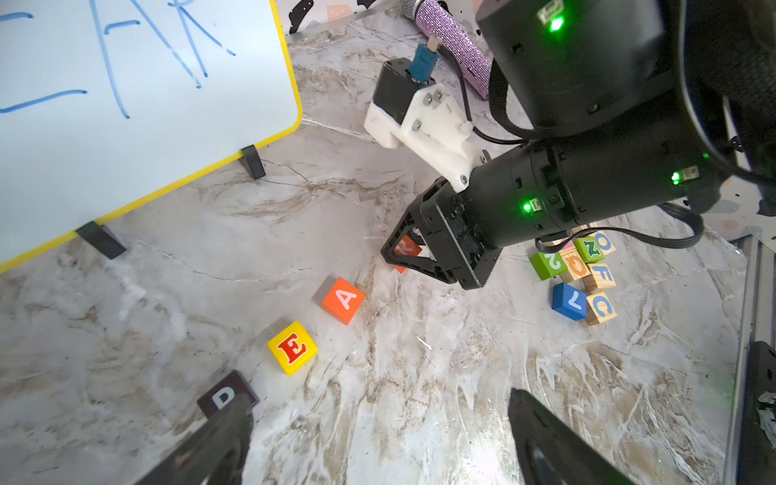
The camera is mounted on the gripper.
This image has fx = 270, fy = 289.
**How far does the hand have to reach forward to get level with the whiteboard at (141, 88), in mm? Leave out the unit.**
171

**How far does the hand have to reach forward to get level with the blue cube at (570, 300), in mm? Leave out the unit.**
184

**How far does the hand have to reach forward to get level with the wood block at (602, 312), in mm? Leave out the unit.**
182

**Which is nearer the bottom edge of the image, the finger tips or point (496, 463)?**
Point (496, 463)

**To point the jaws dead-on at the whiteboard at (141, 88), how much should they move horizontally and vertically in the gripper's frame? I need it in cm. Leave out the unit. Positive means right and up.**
[-18.0, 9.9]

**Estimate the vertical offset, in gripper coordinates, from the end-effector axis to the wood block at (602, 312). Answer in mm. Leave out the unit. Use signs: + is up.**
-107

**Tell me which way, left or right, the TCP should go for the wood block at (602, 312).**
right

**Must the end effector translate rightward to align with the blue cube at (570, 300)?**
Yes

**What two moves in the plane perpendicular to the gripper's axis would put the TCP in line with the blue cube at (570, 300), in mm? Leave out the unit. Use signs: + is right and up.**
[208, -93]

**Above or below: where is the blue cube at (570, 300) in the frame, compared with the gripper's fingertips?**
Above

